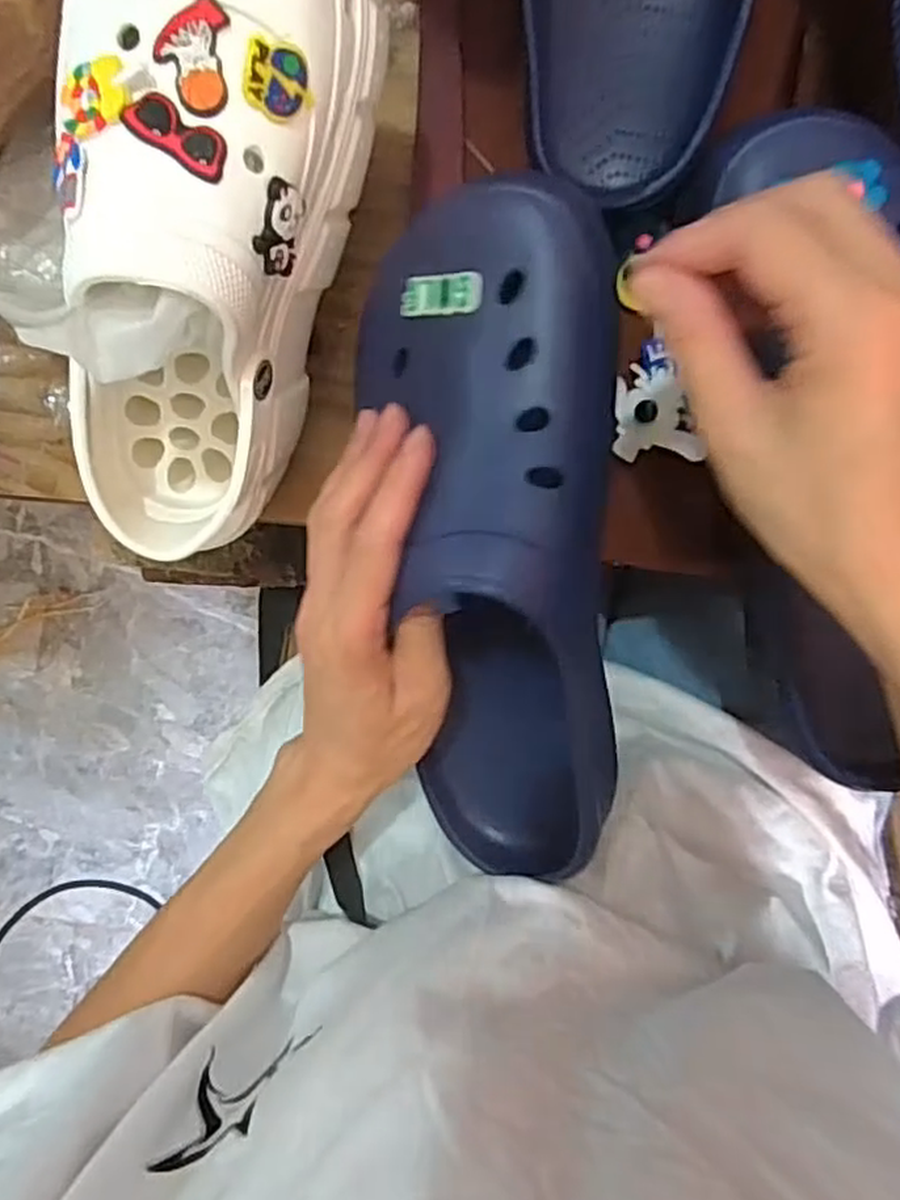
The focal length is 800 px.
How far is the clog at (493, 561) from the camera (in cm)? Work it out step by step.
Endpoints: (488, 178), (484, 871)
Physical span: about 27.3 cm
Apparent span = sqrt((488 - 484)^2 + (871 - 178)^2) = 693 px
Distance from the camera = focal length * physical span / apparent span = 800 * 27.3 / 693 = 31.5 cm
